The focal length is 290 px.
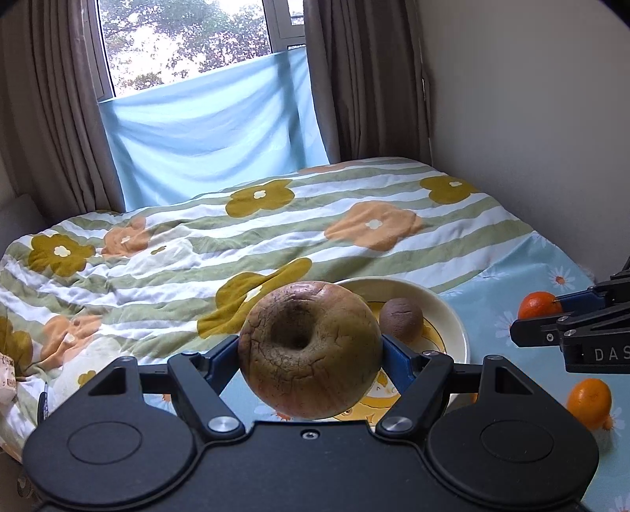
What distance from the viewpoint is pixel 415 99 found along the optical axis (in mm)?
1209

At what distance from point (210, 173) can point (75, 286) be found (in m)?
0.905

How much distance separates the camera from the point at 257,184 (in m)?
1.184

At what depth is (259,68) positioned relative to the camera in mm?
1181

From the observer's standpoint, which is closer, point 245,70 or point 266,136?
point 245,70

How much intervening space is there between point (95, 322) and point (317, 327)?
876 mm

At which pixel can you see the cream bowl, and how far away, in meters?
(453, 317), 0.292 meters

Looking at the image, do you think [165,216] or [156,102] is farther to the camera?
[156,102]

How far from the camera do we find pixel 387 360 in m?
0.122

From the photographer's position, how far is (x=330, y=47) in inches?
42.04

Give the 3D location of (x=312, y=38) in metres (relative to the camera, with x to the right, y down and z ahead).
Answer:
(0.011, -1.054, 1.011)

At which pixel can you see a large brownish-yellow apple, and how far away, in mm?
[310,350], 119 mm

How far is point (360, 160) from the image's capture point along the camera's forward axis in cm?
131.3

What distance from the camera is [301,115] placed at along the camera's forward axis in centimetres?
138.2

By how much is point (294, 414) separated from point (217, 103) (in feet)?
4.962

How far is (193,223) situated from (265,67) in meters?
0.882

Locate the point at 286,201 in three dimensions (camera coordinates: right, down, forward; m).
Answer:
(-0.085, -0.257, 1.025)

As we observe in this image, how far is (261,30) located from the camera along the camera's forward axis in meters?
1.091

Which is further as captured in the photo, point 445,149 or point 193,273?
point 445,149
